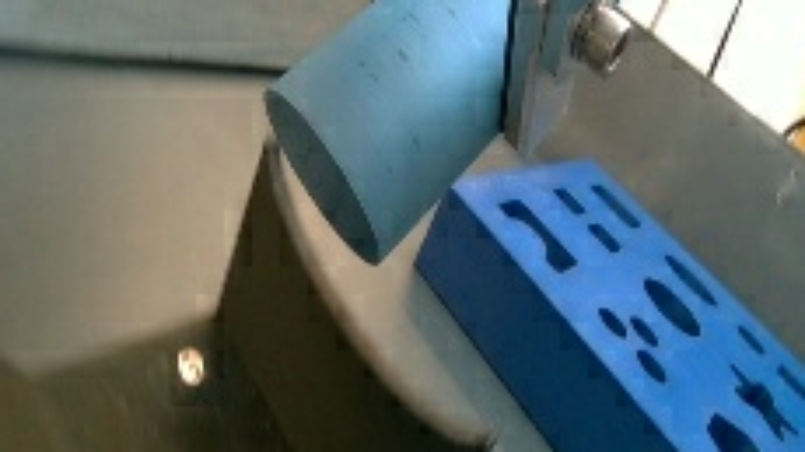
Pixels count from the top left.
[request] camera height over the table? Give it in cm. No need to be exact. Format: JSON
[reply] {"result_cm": 17}
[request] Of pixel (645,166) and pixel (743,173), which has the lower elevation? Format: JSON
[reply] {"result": "pixel (645,166)"}
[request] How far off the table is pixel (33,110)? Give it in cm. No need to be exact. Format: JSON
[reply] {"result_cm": 0}
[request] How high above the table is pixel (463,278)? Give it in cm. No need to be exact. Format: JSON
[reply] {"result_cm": 2}
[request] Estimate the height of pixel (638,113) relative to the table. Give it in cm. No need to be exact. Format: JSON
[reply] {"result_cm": 11}
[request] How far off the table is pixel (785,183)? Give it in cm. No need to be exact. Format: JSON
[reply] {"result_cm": 14}
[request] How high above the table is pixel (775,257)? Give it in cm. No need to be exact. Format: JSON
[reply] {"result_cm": 9}
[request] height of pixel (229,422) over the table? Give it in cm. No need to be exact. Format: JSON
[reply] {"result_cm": 0}
